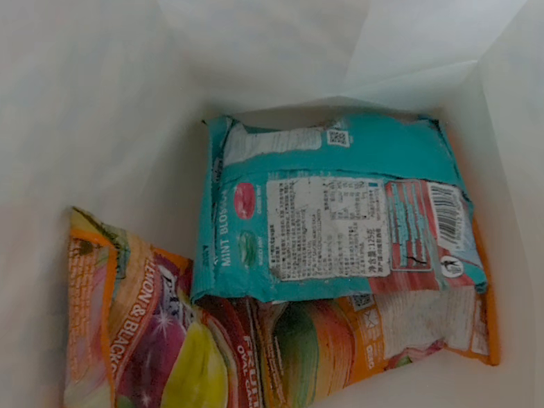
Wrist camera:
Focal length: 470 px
Q: how long is the thing, the teal packet at (333,208)
I need it in meters.
A: 0.137
Q: Hey, how wide's the teal packet at (333,208) in meters?
A: 0.090
Q: Tell which is farther away: the orange fruit packet at (161,381) or the teal packet at (333,208).
A: teal packet
Q: How much distance lies between the teal packet at (333,208) and the orange fruit packet at (161,381), point to point in meters?
A: 0.105
